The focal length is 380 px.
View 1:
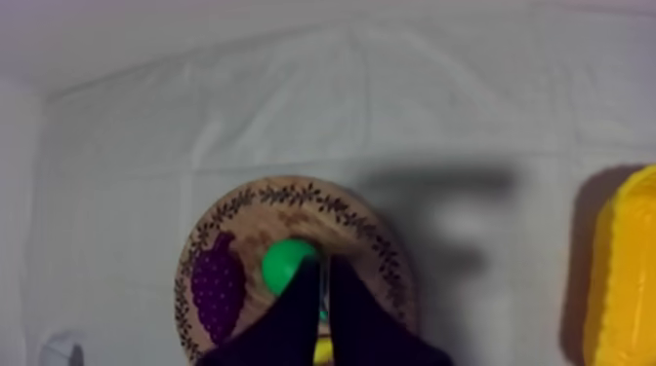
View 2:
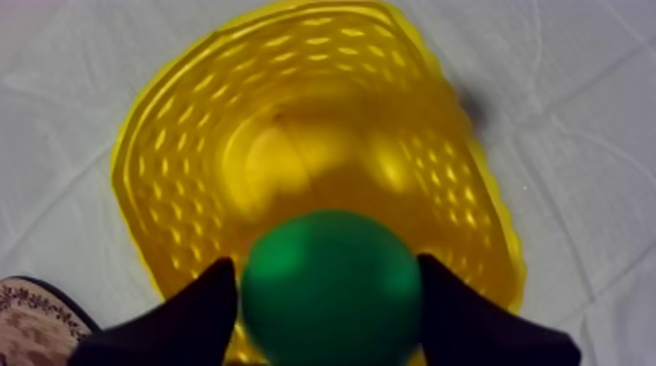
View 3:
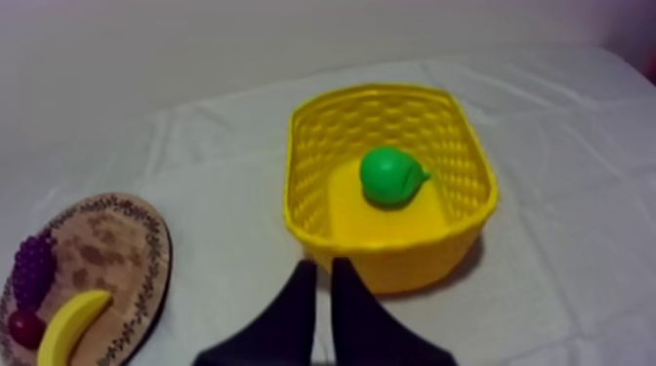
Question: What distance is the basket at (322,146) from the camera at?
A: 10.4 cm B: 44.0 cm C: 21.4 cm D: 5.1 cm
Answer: B: 44.0 cm

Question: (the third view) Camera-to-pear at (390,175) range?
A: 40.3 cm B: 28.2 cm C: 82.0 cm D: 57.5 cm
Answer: A: 40.3 cm

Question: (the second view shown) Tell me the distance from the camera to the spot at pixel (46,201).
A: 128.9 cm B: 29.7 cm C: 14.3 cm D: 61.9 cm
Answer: B: 29.7 cm

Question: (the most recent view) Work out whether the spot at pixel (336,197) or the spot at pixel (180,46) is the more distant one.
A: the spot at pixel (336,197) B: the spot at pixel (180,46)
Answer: B: the spot at pixel (180,46)

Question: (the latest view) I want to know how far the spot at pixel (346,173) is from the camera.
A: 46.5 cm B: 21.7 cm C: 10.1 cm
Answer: A: 46.5 cm

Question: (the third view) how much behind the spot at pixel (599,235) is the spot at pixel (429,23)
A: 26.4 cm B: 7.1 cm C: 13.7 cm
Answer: A: 26.4 cm

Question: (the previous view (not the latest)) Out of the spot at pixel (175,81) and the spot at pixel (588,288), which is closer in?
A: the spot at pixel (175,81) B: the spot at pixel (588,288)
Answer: A: the spot at pixel (175,81)

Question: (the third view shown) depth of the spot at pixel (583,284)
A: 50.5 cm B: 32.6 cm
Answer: B: 32.6 cm

